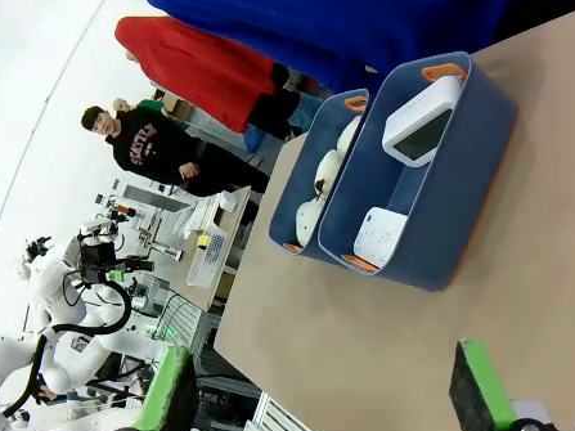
What is the distance between the camera and point column 237, row 260?
Options: 1.15m | 2.06m
2.06m
please estimate depth for point column 431, row 108
Options: 0.52m | 0.35m | 0.79m | 0.23m
0.52m
How far back from the lens is point column 300, row 198?
Options: 0.45m | 0.87m
0.87m
What's the distance from my viewpoint to point column 228, row 70?
Options: 4.97m | 2.59m
2.59m
In this image, which is closer: point column 245, row 281 or point column 185, row 80?
Options: point column 245, row 281 | point column 185, row 80
point column 245, row 281
What's the distance between point column 237, row 260 and point column 228, row 70?
Options: 0.46m | 1.17m | 0.74m
1.17m
